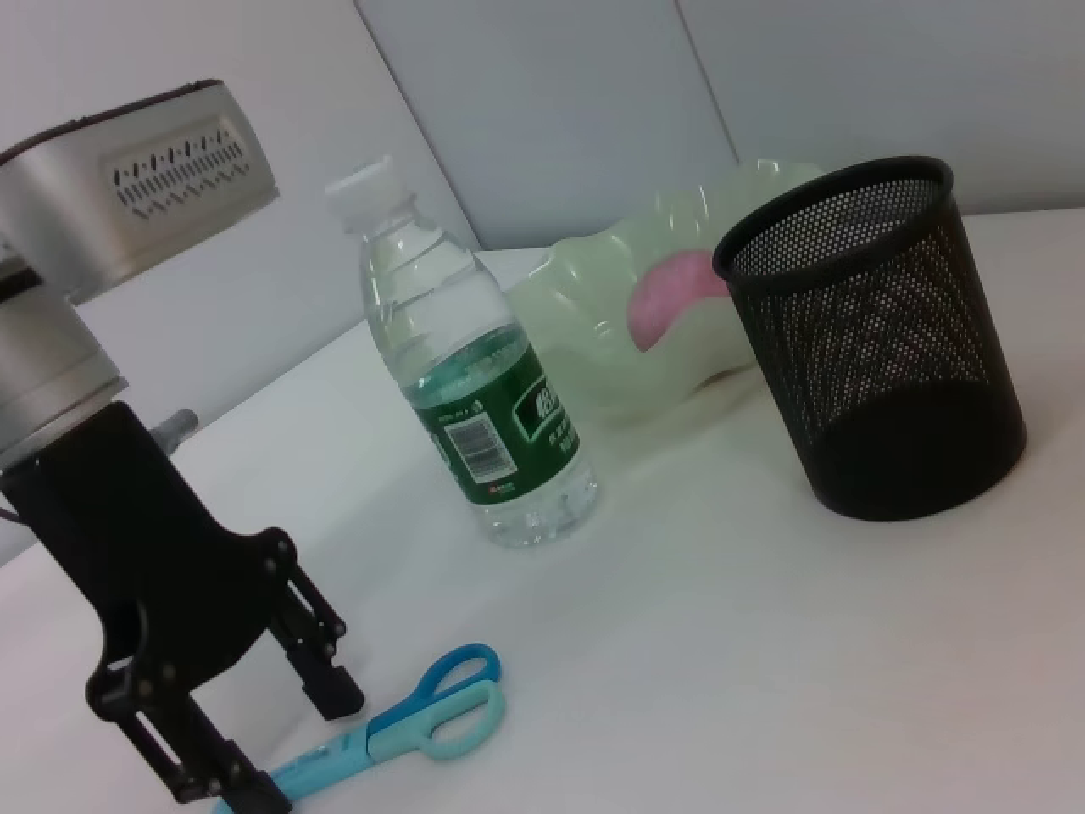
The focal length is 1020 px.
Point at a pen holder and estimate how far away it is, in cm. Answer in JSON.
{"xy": [853, 280], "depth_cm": 32.5}
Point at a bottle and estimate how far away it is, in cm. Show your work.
Position in the image: (458, 355)
Opposite edges: (355, 173), (561, 533)
Span in pixels = √((561 - 355)² + (533 - 173)²) = 415 px
Real span ≈ 17.8 cm
Distance = focal length × real span / span in pixels = 1020 × 17.8 / 415 = 43.7 cm
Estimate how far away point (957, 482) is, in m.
0.356
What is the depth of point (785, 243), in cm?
39.3
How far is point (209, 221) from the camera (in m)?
0.321
